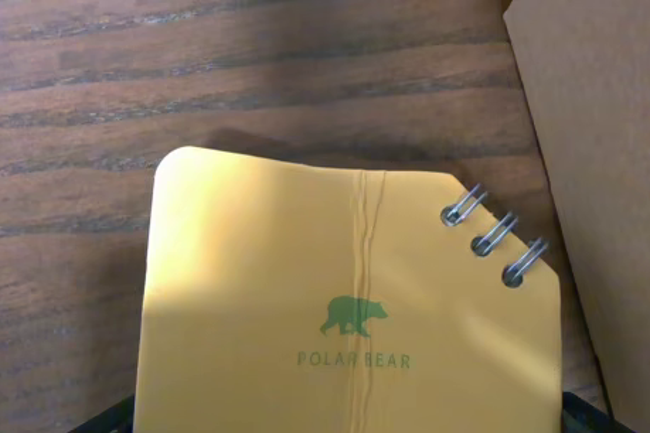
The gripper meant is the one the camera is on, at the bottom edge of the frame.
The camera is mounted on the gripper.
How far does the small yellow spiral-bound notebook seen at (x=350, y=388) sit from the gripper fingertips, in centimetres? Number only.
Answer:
1.8
